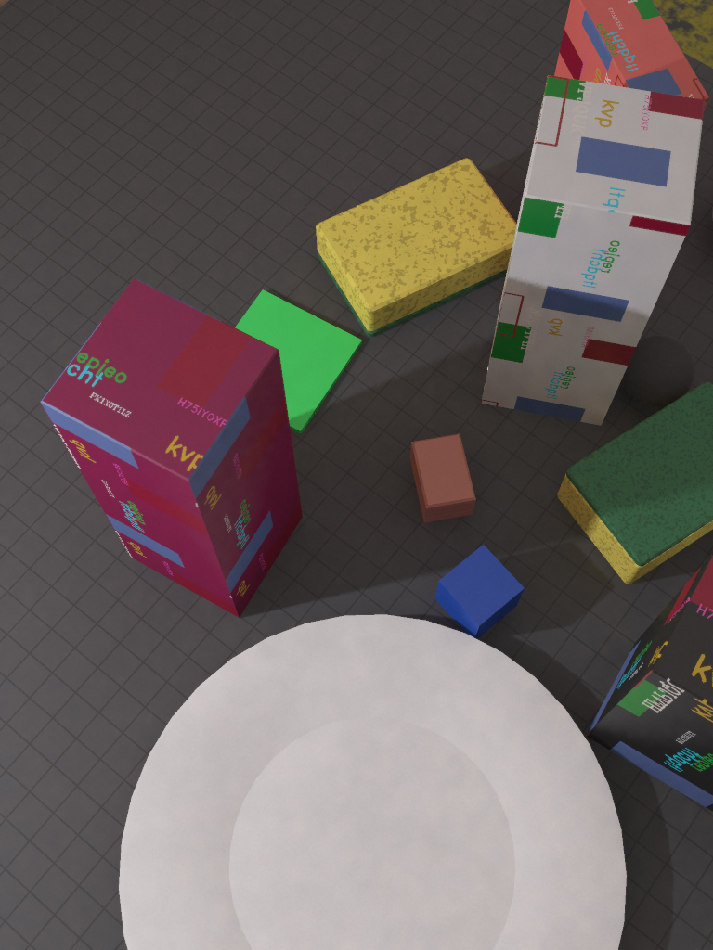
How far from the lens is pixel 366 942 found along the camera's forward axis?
0.554 meters

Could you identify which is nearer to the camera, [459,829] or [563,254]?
[563,254]

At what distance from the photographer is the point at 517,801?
57.9cm

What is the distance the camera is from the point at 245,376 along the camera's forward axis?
46.4 cm

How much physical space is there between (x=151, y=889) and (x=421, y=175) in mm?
475

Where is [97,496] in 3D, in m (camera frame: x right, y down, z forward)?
(-0.129, 0.011, 0.554)

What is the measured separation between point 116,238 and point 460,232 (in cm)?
22.5

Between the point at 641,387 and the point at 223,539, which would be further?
the point at 641,387

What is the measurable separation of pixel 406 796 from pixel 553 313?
0.865ft

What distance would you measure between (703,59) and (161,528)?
1802 mm

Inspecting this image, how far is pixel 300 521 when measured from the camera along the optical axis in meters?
0.649

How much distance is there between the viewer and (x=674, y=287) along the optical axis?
711 mm

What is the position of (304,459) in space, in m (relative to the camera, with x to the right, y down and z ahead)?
(-0.031, -0.009, 0.665)

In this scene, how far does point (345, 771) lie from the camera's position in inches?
23.14

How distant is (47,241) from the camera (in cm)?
72.8

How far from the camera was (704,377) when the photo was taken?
2.248 feet

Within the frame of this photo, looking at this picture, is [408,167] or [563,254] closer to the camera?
[563,254]
